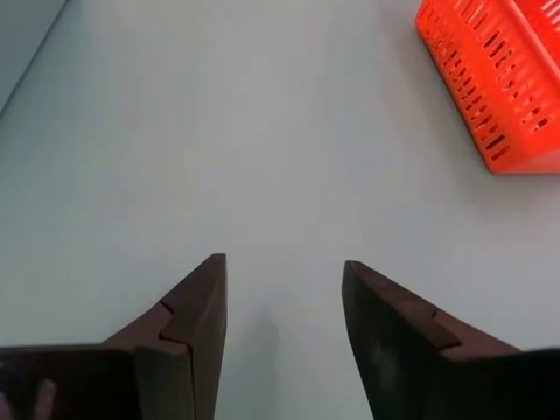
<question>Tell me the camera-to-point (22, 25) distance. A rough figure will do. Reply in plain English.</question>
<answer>The camera sees point (22, 25) at a depth of 12 cm.</answer>
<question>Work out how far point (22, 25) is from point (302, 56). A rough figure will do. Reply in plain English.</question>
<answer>A straight line from point (22, 25) to point (302, 56) would be 13 cm long.</answer>
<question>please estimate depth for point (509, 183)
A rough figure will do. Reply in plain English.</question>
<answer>Point (509, 183) sits 22 cm from the camera.</answer>
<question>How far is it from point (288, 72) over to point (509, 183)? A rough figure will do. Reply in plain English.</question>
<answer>distance from point (288, 72) to point (509, 183) is roughly 14 cm</answer>
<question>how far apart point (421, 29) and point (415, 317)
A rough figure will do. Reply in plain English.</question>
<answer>The vector from point (421, 29) to point (415, 317) has a length of 24 cm.</answer>
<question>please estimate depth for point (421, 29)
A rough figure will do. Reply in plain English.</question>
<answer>In this image, the depth of point (421, 29) is roughly 25 cm.</answer>
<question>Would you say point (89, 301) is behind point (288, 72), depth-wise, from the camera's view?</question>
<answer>nope</answer>
